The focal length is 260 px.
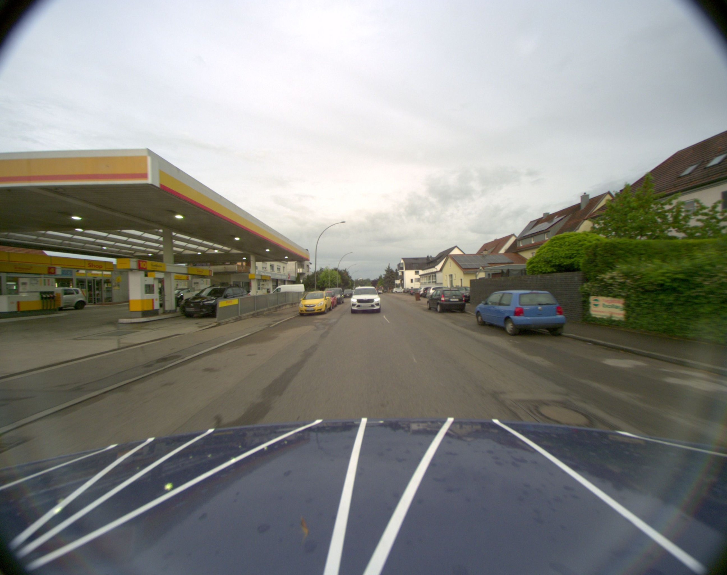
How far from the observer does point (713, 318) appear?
233 inches

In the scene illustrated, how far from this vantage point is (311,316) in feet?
52.4

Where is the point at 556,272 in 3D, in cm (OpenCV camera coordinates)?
(955, -90, 1274)

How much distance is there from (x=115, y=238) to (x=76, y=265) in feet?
19.9

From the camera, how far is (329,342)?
8.09 m

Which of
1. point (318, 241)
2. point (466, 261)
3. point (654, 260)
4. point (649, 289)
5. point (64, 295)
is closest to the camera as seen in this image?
point (649, 289)

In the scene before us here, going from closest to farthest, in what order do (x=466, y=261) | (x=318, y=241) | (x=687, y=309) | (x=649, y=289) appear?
(x=687, y=309), (x=649, y=289), (x=318, y=241), (x=466, y=261)

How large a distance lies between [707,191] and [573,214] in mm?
19165

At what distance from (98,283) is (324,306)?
70.8ft

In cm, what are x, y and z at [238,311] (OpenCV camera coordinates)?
(-658, 111, 1330)

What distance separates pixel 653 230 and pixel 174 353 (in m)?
23.2

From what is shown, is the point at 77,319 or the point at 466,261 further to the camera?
the point at 466,261

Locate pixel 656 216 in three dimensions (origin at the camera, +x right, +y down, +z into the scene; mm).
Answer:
(17153, -4349, 15000)

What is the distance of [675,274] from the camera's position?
674 cm

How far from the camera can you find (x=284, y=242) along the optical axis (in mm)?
21090

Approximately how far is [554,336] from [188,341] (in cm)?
1216

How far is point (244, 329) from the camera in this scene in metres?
11.4

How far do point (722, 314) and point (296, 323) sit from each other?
13820mm

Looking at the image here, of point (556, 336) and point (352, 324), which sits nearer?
point (556, 336)

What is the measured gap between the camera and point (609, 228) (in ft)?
58.9

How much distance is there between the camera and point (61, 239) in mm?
16795

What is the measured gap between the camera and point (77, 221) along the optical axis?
11763 millimetres

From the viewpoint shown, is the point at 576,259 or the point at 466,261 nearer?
the point at 576,259
